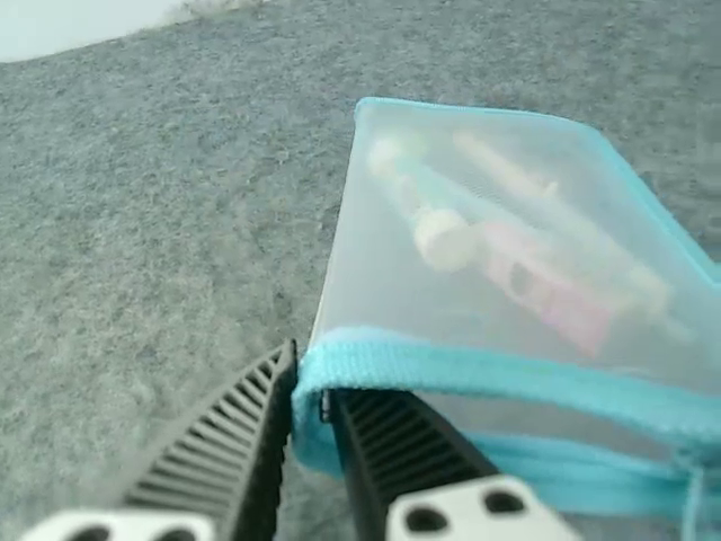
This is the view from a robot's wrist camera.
[request] Tell me how far into the scene the spot at pixel [489, 416] sits, measured from the camera. Measure in centimeters.
[reply] 17.8 cm
[request] Estimate the extra distance from the camera to the spot at pixel [677, 202] compared with the spot at pixel [172, 443]. Measure in centimeters.
[reply] 15.9 cm
[request] Please tell me the depth of the spot at pixel [354, 382] as seen from the camera. Measure in centimeters.
[reply] 10.8 cm
[request] depth check: the spot at pixel [510, 157] beyond the spot at pixel [268, 120]?
[reply] No
[request] How far is the spot at pixel [354, 382] from the spot at pixel [510, 157] (centimeters)?
[reply] 18.0 cm
[request] I'd like the distance from the camera to the spot at pixel [119, 362]. Measure in centimeters.
[reply] 21.3 cm
